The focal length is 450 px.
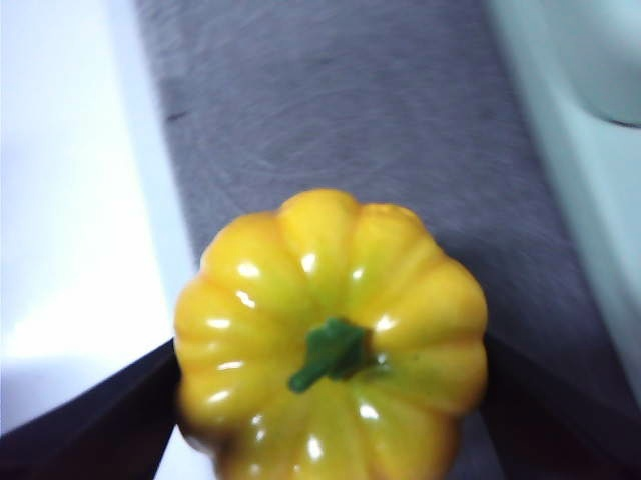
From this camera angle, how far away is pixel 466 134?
19.9 centimetres

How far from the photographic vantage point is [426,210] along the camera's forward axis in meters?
0.196

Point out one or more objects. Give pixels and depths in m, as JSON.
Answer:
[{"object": "green stem", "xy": [330, 352], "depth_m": 0.086}]

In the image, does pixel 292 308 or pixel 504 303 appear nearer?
pixel 292 308

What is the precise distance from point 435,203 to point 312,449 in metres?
0.134

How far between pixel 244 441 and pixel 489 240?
0.456ft

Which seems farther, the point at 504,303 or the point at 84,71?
the point at 84,71

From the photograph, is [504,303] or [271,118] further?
[271,118]

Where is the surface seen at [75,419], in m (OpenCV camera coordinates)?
(-0.044, 0.032, 0.080)

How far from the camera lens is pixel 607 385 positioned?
6.92 inches

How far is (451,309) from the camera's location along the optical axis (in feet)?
0.304

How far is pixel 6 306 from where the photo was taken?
0.214 meters

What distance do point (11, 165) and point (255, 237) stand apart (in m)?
0.197

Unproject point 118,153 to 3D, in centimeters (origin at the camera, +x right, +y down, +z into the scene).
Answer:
(-10.2, -4.1, 22.0)

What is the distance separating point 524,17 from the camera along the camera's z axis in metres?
0.149

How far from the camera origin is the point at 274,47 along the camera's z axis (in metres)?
0.217

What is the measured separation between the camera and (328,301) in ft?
0.302

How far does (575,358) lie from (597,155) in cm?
8.6
